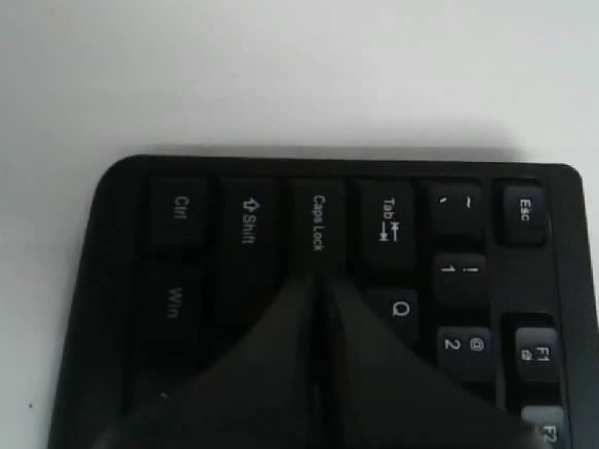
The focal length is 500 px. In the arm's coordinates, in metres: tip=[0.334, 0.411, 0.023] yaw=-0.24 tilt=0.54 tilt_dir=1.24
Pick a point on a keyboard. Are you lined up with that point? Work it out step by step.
Keyboard: pixel (323, 232)
Spot straight below the gripper: (308, 321)
Error right in the image ≈ 0.002 m
Error up in the image ≈ 0.025 m
Image right, in the arm's axes = (cos(yaw), sin(yaw)) = (cos(-0.24), sin(-0.24)) = (0.971, -0.238)
Image up, in the arm's axes = (-sin(yaw), cos(yaw)) = (0.238, 0.971)
Move = error right × image right + error up × image up = 0.002 × (0.971, -0.238) + 0.025 × (0.238, 0.971) = (0.008, 0.024) m
New position = tip + move = (0.334, 0.411) + (0.008, 0.024) = (0.342, 0.435) m
Length of the move = √(0.008² + 0.024²) = 0.025 m
Lined up (within 0.02 m)? 0.025 ≥ 0.02, so no
